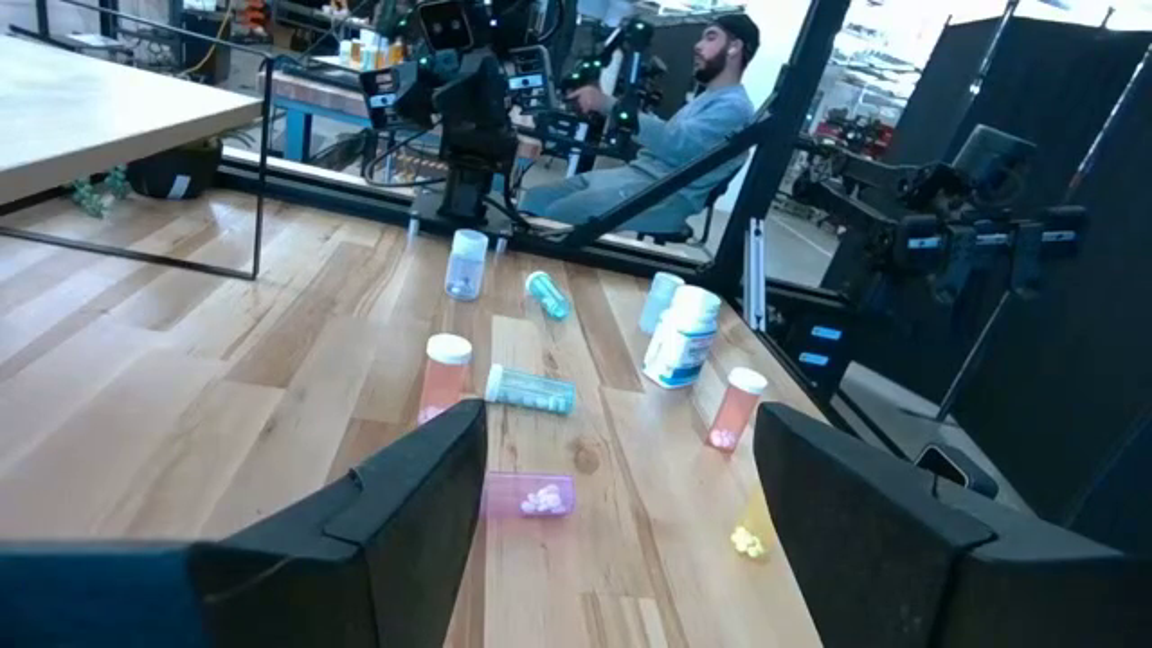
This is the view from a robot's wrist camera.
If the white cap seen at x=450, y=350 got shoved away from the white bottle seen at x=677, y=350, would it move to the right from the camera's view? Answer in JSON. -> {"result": "no"}
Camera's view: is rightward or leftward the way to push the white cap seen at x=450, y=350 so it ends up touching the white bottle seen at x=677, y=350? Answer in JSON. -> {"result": "rightward"}
